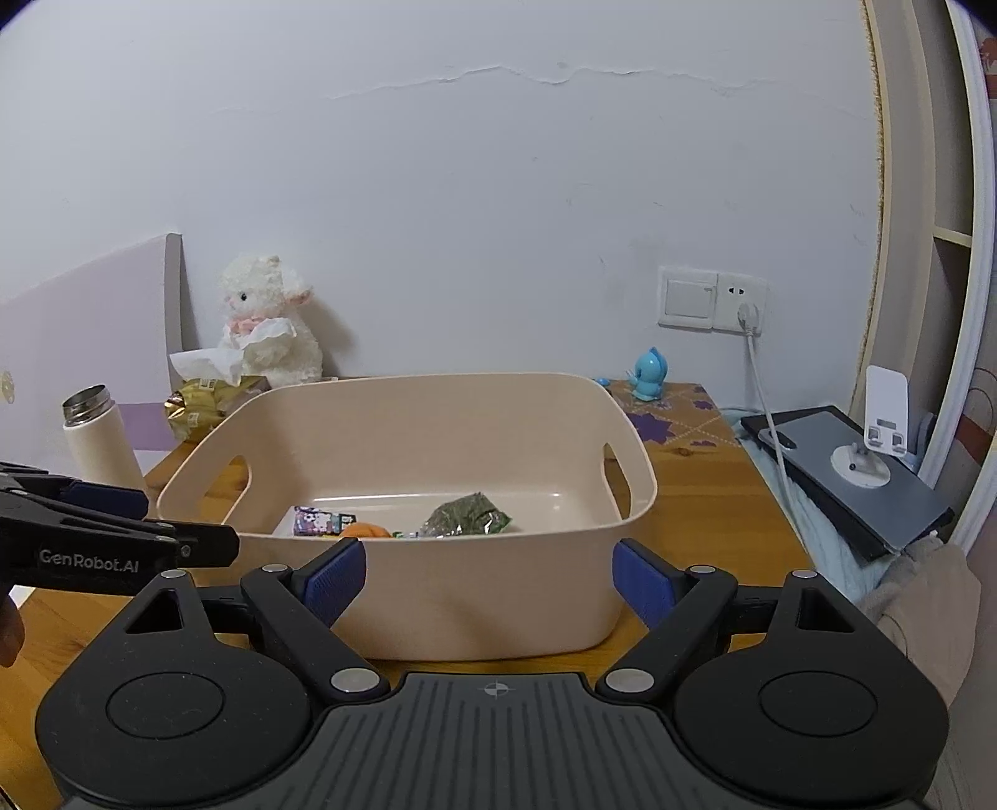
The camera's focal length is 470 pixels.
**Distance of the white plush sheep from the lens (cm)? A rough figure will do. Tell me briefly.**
It's roughly 57 centimetres from the lens.

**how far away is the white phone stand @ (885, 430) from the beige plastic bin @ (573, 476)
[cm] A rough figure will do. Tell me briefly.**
Roughly 41 centimetres in a straight line.

